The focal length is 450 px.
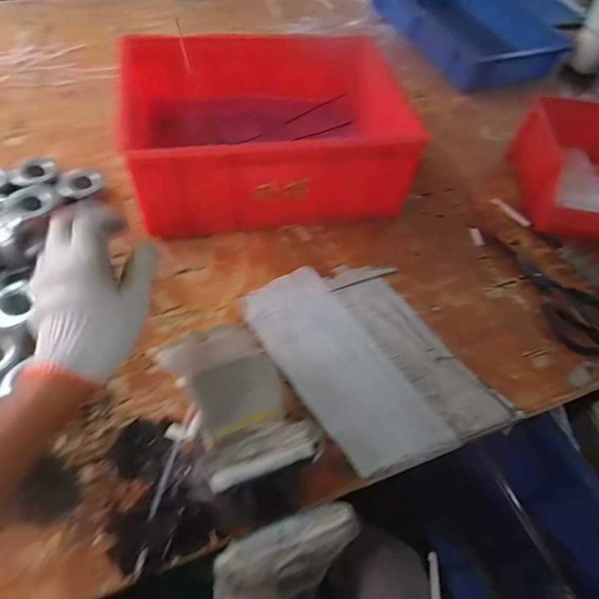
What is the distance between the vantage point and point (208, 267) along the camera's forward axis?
0.633 metres

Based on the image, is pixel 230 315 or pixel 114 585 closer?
pixel 114 585

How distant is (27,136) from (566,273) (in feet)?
2.917

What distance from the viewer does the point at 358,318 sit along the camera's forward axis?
1.994 ft

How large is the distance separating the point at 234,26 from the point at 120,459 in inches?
43.02

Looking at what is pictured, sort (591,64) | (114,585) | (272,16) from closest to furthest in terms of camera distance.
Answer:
(114,585)
(591,64)
(272,16)

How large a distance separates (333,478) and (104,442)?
0.242m

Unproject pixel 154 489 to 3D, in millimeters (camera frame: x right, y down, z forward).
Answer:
(-146, 190, 455)

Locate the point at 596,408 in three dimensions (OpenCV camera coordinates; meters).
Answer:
(0.406, 0.149, 0.621)

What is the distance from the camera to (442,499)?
1069 mm

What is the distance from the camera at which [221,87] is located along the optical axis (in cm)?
81.9

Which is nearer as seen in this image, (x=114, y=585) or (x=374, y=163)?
(x=114, y=585)

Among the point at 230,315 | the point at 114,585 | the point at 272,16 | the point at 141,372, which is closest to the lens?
the point at 114,585

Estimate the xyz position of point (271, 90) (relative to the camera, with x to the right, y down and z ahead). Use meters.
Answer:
(-0.051, -0.380, 0.822)

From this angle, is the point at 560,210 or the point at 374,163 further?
the point at 560,210

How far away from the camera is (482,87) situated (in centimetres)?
99.7

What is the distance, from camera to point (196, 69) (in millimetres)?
792

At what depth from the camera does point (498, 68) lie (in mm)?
965

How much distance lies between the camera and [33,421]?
1.074 ft

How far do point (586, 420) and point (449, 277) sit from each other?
279mm

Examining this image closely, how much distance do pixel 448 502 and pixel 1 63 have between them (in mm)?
1325

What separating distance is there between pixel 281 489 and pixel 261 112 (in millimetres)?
687

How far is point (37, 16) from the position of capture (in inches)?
40.52
